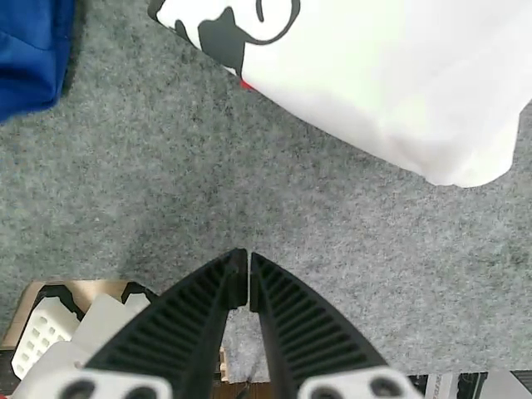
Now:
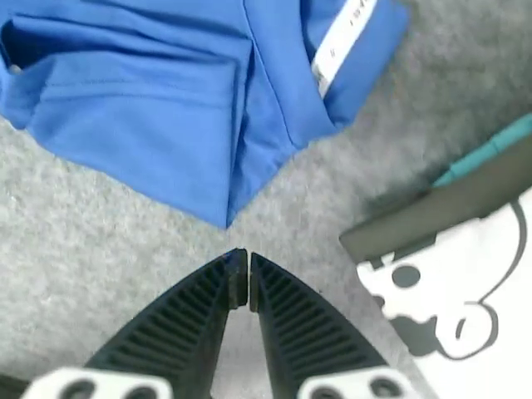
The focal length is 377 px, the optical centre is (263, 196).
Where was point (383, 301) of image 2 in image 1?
[182, 24]
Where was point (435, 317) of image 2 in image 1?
[228, 8]
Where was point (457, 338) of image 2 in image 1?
[261, 21]
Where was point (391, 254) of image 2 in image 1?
out of view
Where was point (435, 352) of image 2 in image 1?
[247, 46]
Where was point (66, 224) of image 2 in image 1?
out of view
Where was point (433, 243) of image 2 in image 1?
out of view
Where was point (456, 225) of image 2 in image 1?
out of view
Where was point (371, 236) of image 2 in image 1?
out of view
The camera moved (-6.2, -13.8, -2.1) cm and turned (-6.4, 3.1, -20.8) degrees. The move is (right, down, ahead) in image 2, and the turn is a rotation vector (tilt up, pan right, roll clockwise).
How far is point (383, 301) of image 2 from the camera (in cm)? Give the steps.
Same point in image 1: (182, 24)
Lens distortion: small
Corrected for the turn = (182, 24) rotated by (6.4, -3.1, 20.8) degrees = (235, -54)
Parallax in y = -54 − 301 = -355 px
Pixels from centre = -54 − 196 = -250 px
Depth = (focal length × move down − pixels from centre × move ahead) / parallax = (377 × (-13.8) − (-250) × (-2.1)) / (-355) = (-5202.6 − 525) / (-355) = -5727.6 / (-355) = 16.1 cm
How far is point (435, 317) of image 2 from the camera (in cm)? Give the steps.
Same point in image 1: (228, 8)
Lens distortion: small
Corrected for the turn = (228, 8) rotated by (6.4, -3.1, 20.8) degrees = (287, -51)
Parallax in y = -51 − 317 = -368 px
Pixels from centre = -51 − 196 = -247 px
Depth = (focal length × move down − pixels from centre × move ahead) / parallax = (377 × (-13.8) − (-247) × (-2.1)) / (-368) = (-5202.6 − 518.7) / (-368) = -5721.3 / (-368) = 15.5 cm
